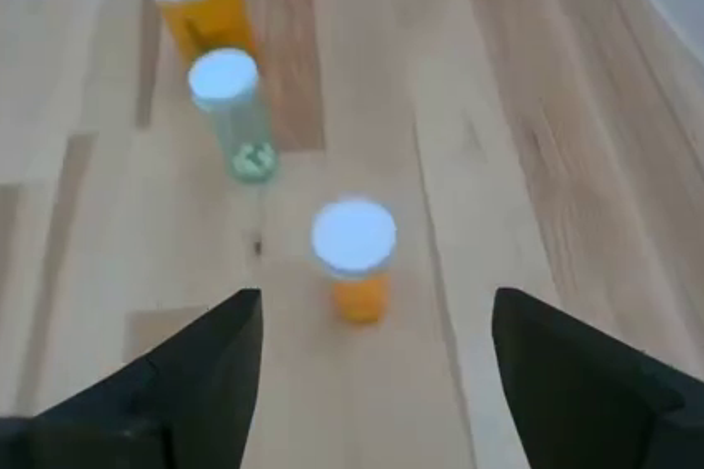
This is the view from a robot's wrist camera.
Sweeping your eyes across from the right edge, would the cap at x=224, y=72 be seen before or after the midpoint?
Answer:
After.
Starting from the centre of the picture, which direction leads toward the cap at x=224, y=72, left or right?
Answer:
Left.
